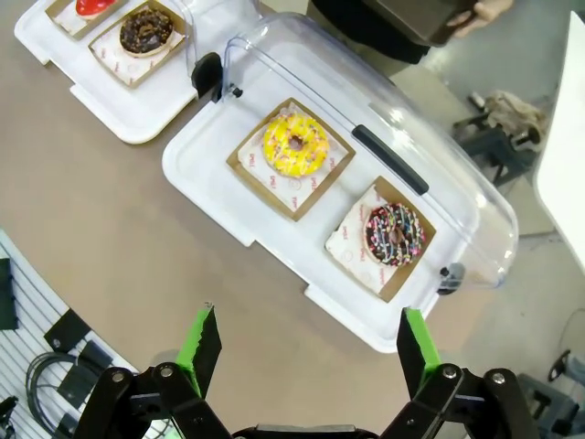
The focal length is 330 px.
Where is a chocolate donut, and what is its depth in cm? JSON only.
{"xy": [144, 32], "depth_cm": 43.8}
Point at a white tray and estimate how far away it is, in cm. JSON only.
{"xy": [137, 113], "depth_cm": 44.1}
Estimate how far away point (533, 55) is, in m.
1.812
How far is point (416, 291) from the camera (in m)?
0.491
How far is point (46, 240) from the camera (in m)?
0.407
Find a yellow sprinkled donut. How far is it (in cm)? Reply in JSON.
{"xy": [295, 141], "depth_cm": 46.8}
